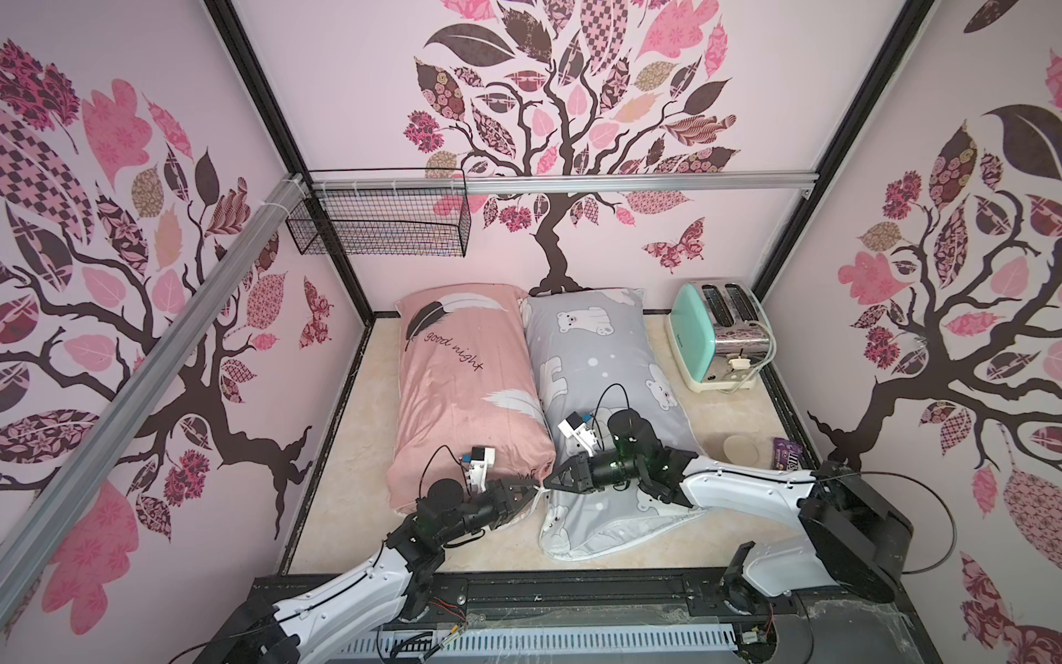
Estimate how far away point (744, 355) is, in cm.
95.7
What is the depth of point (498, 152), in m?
0.91
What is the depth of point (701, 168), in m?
0.95
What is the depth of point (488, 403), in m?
0.86
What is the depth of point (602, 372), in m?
0.89
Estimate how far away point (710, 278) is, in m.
1.21
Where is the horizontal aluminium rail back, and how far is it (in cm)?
(396, 183), 92.7 cm
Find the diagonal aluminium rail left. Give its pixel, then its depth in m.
(289, 195), 0.846 m
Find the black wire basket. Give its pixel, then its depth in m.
(387, 216), 0.978 m
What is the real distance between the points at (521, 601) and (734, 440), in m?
0.55
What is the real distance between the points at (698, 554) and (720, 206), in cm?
83.1
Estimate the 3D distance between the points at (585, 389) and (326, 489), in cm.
62.2
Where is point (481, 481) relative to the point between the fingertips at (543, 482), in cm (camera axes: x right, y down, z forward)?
-11.4, -0.9, -1.8
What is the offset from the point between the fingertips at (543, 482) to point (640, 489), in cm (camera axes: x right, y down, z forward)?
15.8, -2.3, -10.3
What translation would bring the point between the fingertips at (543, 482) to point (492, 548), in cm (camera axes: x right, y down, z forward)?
-10.3, 15.3, 6.0
